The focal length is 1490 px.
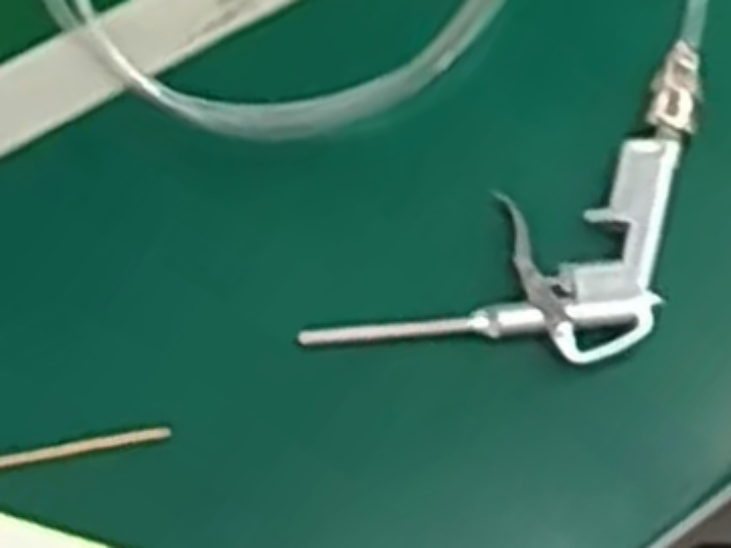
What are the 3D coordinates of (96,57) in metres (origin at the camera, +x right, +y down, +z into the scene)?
(-0.125, -0.101, 0.691)

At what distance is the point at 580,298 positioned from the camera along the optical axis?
2.080 feet

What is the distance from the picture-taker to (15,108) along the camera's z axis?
26.79 inches

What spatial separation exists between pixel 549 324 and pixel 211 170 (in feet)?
0.55

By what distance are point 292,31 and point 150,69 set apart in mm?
71

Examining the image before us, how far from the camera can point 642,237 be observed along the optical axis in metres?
0.65

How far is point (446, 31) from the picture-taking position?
2.328 feet

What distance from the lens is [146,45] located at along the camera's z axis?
0.70 meters

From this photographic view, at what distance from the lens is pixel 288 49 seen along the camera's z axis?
2.321ft

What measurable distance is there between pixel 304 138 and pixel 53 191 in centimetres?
11.5

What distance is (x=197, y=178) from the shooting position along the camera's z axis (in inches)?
26.37

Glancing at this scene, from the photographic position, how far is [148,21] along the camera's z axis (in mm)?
705

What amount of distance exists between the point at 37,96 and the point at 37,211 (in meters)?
0.06

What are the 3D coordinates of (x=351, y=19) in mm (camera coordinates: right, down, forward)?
(-7, -124, 715)

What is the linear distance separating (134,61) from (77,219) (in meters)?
0.08

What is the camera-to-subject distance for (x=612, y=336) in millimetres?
629

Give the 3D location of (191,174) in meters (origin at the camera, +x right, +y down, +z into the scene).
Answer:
(-0.078, -0.045, 0.670)
